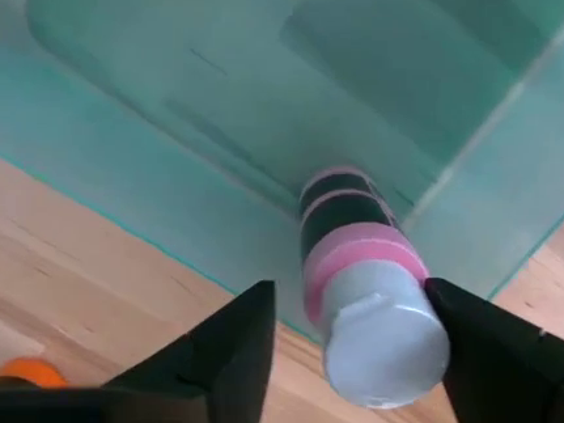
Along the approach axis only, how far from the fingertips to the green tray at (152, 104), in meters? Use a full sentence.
Depth-wise, along the approach, the green tray at (152, 104) lies in front of the fingers by 0.074 meters.

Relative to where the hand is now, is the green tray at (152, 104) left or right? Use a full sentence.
With respect to the fingers, the green tray at (152, 104) is located on the left.

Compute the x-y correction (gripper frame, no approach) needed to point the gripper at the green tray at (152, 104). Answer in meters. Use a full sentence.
To center the green tray at (152, 104) on the tool axis, the gripper moves 0.075 meters left and 0.040 meters up.

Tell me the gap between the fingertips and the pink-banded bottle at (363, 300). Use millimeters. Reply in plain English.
Straight-line range from the fingertips to the pink-banded bottle at (363, 300): 27 millimeters.

